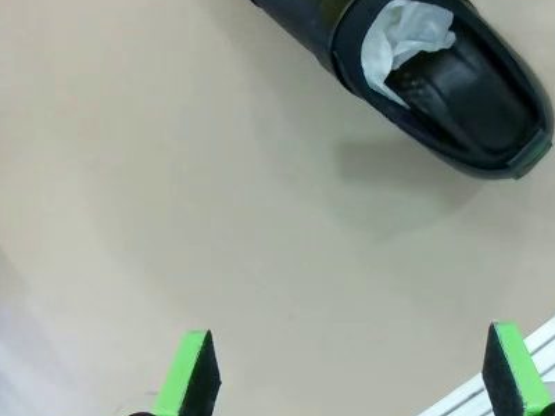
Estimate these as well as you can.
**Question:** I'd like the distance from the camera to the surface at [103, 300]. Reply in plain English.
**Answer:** Around 17.2 in.

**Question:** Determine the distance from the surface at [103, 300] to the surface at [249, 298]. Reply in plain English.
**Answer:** The distance is about 5.7 in.

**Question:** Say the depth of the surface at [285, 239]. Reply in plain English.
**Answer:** The surface at [285, 239] sits about 14.6 in away.

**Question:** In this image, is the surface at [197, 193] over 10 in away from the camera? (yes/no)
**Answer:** yes

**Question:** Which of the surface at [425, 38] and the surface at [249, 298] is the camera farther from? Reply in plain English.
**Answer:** Probably the surface at [249, 298].

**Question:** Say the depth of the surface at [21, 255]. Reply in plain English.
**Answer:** It's about 17.9 in away.

